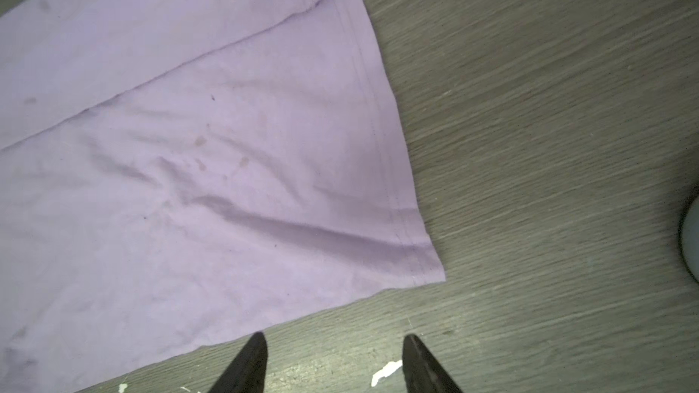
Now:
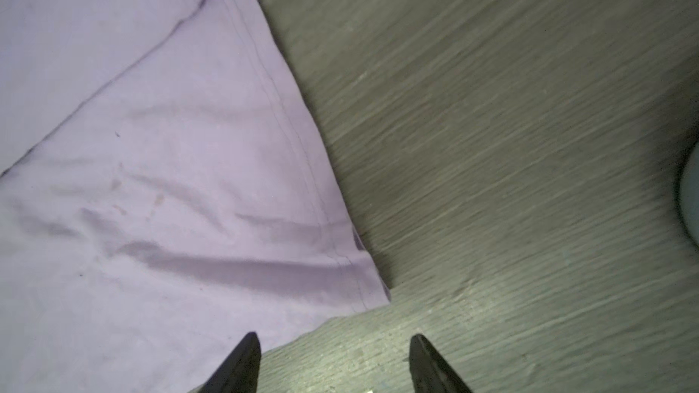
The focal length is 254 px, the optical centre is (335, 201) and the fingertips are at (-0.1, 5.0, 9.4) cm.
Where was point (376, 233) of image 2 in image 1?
[437, 223]
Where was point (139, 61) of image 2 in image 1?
[246, 39]
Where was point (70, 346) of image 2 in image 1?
[119, 283]
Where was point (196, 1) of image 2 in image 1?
[314, 1]
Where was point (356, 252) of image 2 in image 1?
[420, 236]
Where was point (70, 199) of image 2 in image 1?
[151, 146]
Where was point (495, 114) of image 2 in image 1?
[551, 144]
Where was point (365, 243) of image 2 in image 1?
[427, 230]
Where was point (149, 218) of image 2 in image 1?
[227, 177]
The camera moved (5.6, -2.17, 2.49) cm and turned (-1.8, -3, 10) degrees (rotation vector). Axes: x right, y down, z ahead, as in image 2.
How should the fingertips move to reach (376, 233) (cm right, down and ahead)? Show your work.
Same point in image 1: (437, 223)
Lens distortion: small
With the camera's turn undone = (437, 223) rotated by (1.8, 3, -10) degrees = (454, 196)
Parallax in x = 454 - 376 = 78 px
Pixels from centre = 454 - 335 = 119 px
Depth = (focal length * move right - pixels from centre * move ahead) / parallax = (254 * 5.6 - 119 * 2.49) / 78 = (1422.4 - 296.31) / 78 = 1126.09 / 78 = 14.4 cm
Right of the camera = (x - centre x) * depth / focal length = (376 - 335) * 14.4 / 254 = 2.3 cm
Down from the camera = (y - centre y) * depth / focal length = (233 - 201) * 14.4 / 254 = 1.8 cm
From the fingertips = (right, down, depth) - fingertips = (2.3, 1.8, 14.4) - (-0.1, 5.0, 9.4) = (2.4, -3.2, 5.0) cm
Between the fingers? no
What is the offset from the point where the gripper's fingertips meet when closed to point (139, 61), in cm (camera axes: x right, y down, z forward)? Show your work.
Same point in image 1: (246, 39)
Lens distortion: small
With the camera's turn undone = (246, 39) rotated by (1.8, 3, -10) degrees = (232, 48)
Parallax in x = 232 - 139 = 93 px
Pixels from centre = 232 - 335 = -103 px
Depth = (focal length * move right - pixels from centre * move ahead) / parallax = (254 * 5.6 - (-103) * 2.49) / 93 = (1422.4 - (-256.47)) / 93 = 1678.87 / 93 = 18.1 cm
Right of the camera ≈ -14.0 cm
Down from the camera ≈ -9.4 cm
From the fingertips = (right, down, depth) - fingertips = (-14.0, -9.4, 18.1) - (-0.1, 5.0, 9.4) = (-13.9, -14.4, 8.7) cm
Between the fingers? no
